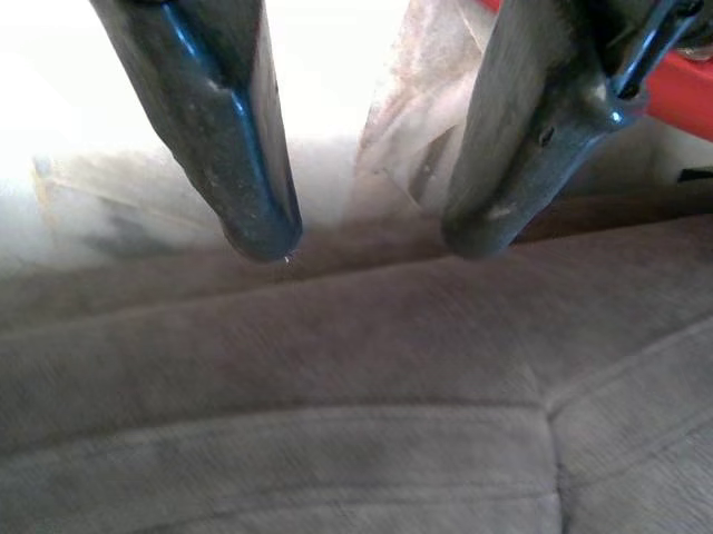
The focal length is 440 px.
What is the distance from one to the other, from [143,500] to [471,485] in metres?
0.147

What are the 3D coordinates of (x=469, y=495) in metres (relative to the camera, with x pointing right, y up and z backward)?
(0.052, -0.108, -0.206)

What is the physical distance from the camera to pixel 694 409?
0.235 meters

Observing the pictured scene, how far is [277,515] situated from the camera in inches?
7.42

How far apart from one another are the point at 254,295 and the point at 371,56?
0.359 m

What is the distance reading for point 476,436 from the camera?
0.708 ft

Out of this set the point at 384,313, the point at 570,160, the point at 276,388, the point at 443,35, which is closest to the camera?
the point at 570,160

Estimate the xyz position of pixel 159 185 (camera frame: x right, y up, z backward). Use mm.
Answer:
(-236, 96, -519)

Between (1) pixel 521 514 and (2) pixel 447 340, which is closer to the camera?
(1) pixel 521 514

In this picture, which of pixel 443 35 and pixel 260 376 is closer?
pixel 260 376

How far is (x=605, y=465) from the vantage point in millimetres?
224

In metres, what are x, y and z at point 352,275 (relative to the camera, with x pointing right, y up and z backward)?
(-0.005, -0.007, -0.325)

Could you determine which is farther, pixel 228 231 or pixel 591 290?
pixel 591 290

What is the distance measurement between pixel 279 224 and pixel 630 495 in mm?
245

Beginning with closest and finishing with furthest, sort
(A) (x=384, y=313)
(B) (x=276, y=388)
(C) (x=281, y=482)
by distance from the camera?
(C) (x=281, y=482) < (B) (x=276, y=388) < (A) (x=384, y=313)

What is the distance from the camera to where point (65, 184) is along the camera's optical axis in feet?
1.620

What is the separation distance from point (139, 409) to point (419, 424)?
0.138 m

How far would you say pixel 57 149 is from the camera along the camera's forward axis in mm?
477

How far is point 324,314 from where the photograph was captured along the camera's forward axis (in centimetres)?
27.4

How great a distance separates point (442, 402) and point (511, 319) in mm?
74

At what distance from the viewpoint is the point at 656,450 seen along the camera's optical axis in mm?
228

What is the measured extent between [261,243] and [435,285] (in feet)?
0.726

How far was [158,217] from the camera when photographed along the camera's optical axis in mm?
534
